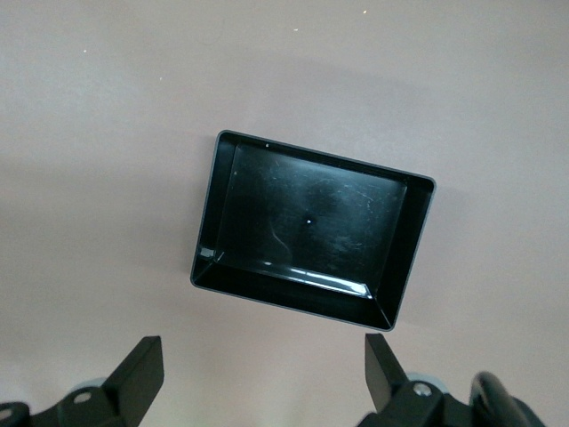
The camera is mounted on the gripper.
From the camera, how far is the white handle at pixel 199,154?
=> Not visible.
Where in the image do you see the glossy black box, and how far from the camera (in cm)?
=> 311,227, 60.5 cm
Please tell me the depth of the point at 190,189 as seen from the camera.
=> 60.6 cm.
